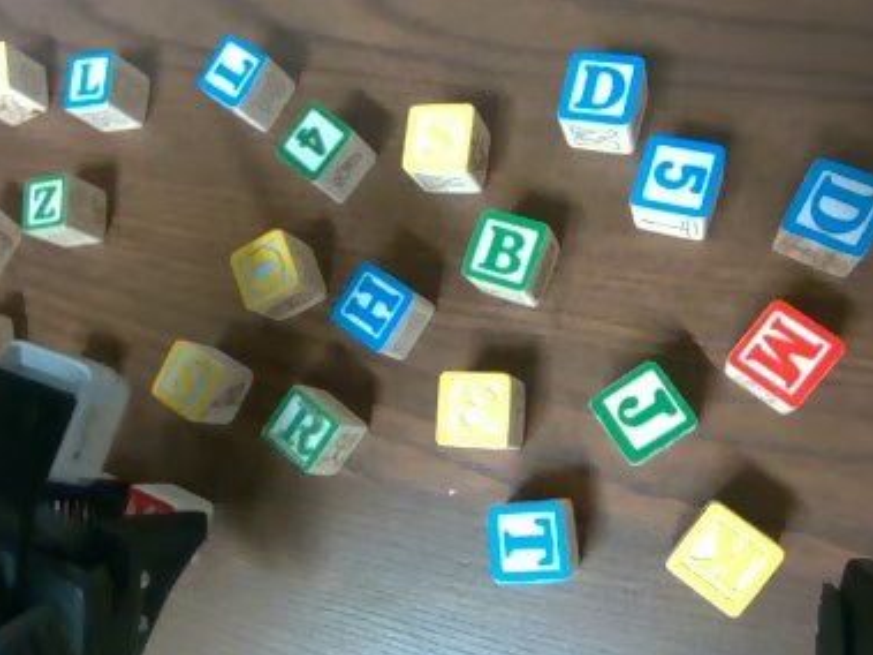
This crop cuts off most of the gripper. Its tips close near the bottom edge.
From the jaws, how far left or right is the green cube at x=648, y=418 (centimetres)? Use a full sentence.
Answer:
Laterally, the green cube at x=648, y=418 lies away from the gripper tips by 8.2 cm right.
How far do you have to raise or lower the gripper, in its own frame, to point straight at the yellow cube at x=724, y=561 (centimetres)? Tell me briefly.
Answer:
Move the gripper 10.1 cm down.
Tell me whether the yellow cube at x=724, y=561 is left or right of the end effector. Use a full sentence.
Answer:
To center on the yellow cube at x=724, y=561, the arm must translate right.
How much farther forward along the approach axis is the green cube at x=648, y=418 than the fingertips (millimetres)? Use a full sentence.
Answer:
The approach depth from the fingertips to the green cube at x=648, y=418 is about 178 mm.
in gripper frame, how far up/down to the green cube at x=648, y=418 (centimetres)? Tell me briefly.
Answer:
It's 6.2 cm down in the gripper's frame.
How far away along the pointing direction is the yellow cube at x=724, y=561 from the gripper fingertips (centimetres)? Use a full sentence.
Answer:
The along-axis distance from the fingertips to the yellow cube at x=724, y=561 works out to 14.4 cm.
